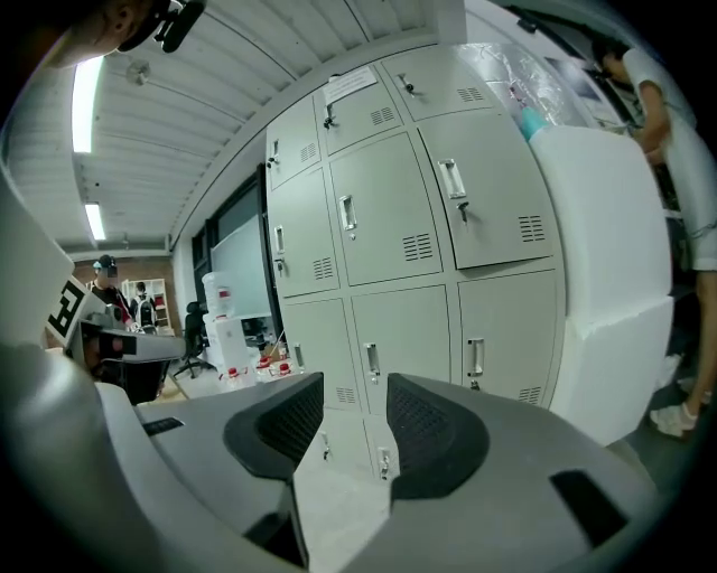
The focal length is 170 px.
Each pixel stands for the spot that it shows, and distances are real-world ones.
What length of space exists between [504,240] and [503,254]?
0.113ft

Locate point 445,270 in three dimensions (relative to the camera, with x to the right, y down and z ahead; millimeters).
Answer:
(220, -52, 387)

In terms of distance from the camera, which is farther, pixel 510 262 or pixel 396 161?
pixel 396 161

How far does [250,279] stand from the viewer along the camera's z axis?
1.844 metres

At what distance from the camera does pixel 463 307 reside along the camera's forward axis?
0.376m

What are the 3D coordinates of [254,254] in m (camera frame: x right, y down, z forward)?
(-1.183, -0.429, 1.781)

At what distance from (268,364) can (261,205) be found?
5.261 feet

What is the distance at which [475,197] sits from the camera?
0.321 metres

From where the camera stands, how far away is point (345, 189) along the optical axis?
1.550 feet

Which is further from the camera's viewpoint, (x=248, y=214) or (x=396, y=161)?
(x=248, y=214)

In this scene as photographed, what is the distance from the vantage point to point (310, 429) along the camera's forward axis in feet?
0.254

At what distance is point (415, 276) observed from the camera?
42.0cm

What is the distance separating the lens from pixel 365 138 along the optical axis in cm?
42.4

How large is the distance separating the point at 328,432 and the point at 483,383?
2.113 ft

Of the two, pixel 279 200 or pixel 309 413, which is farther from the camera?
pixel 279 200

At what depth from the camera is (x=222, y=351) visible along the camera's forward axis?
4.092 ft

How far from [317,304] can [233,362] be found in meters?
1.409

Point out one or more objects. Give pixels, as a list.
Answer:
- paper label (350, 82)
